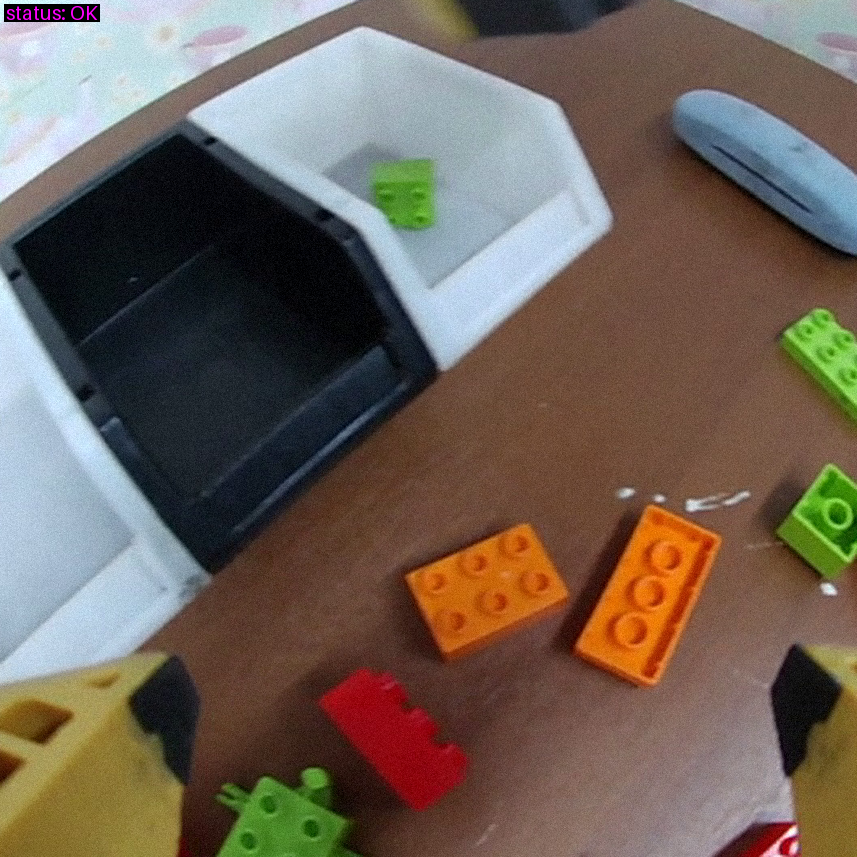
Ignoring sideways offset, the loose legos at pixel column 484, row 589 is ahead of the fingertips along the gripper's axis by 11 cm.
